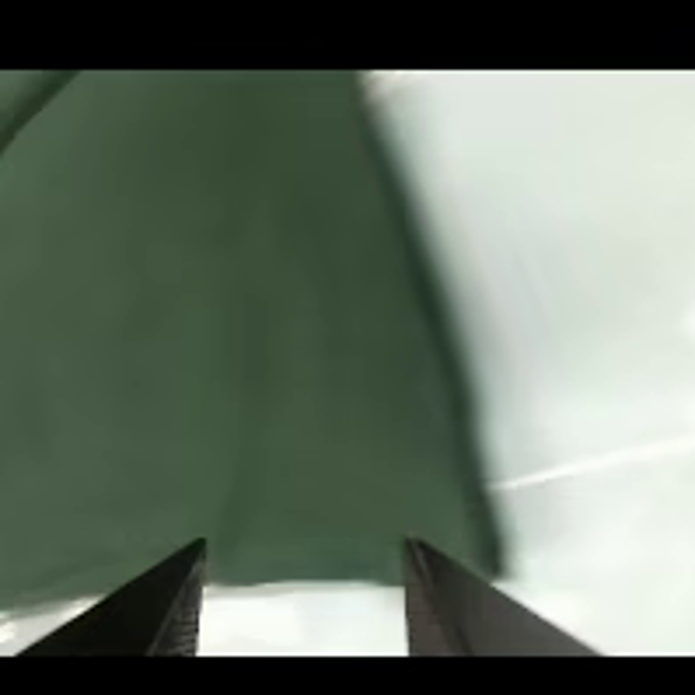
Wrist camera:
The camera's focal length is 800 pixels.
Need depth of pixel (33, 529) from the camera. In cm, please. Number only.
40.8
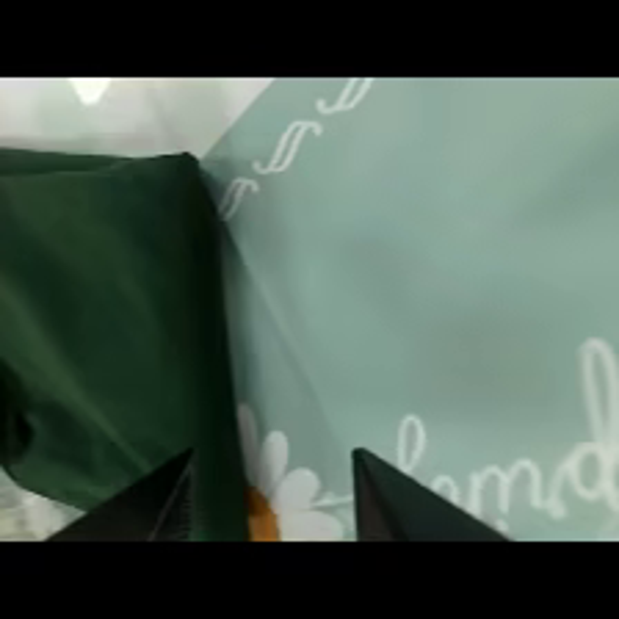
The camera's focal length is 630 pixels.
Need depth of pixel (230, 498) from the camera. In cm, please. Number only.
26.4
